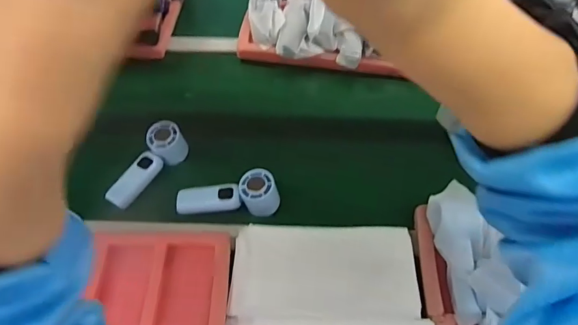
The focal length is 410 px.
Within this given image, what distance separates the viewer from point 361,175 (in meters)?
0.757

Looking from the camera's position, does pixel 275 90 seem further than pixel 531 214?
Yes

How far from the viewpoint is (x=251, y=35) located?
856 millimetres

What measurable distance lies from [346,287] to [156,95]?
0.619m

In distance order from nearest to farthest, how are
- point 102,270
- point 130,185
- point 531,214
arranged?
point 531,214 < point 102,270 < point 130,185

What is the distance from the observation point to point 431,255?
567 millimetres

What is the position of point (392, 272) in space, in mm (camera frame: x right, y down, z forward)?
(137, 145, 541)

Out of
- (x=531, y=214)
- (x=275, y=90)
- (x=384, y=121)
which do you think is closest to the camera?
(x=531, y=214)

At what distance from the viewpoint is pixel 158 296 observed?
1.745 feet

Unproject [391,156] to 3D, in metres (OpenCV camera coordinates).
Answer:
(0.184, -0.010, 0.728)

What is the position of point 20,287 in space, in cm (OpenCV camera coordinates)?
(-15.3, 7.1, 23.2)

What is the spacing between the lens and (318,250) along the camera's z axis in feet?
1.902

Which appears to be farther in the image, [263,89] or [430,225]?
[263,89]

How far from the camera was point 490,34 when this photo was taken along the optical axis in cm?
18.5

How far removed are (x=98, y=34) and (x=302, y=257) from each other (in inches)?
18.34

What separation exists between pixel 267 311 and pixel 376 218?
280 millimetres

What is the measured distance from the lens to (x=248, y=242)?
56.7cm

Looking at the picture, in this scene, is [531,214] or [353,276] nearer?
[531,214]

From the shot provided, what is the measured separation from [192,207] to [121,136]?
41.0 cm

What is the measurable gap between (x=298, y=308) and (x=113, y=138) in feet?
1.963

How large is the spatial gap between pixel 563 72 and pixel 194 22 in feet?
3.105

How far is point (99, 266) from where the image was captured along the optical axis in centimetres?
55.6

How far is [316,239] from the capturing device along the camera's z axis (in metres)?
0.583
